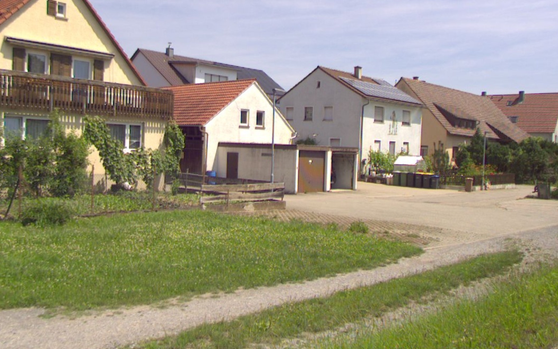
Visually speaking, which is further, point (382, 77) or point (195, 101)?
point (382, 77)

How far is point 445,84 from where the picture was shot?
66458 mm

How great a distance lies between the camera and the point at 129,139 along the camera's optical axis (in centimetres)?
2276

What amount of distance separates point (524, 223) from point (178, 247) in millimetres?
12409

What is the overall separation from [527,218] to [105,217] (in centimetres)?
1407

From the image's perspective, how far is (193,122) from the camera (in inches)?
1216

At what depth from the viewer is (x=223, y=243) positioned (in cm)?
999

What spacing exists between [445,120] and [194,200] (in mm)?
43557

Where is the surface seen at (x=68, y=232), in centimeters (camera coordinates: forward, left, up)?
(1010, 419, -110)

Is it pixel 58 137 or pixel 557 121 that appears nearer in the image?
pixel 58 137

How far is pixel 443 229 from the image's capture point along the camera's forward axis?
48.5 ft

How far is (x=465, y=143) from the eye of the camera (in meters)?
55.7

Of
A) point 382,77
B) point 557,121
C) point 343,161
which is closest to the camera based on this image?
point 343,161

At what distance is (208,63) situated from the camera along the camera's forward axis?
4537 centimetres

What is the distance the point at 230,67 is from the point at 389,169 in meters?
16.7

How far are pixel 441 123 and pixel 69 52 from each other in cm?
4294

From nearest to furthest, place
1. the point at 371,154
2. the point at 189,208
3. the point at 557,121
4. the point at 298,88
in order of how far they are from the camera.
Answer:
the point at 189,208 → the point at 371,154 → the point at 298,88 → the point at 557,121

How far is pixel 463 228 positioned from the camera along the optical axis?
50.2 feet

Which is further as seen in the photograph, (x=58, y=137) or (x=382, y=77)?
(x=382, y=77)

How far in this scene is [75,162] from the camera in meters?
19.1

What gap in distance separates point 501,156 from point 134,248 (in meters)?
48.5

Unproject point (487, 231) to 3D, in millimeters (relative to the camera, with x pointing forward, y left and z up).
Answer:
(15058, -5583, -1467)

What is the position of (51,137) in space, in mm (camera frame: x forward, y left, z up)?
(18724, 8461, 1331)
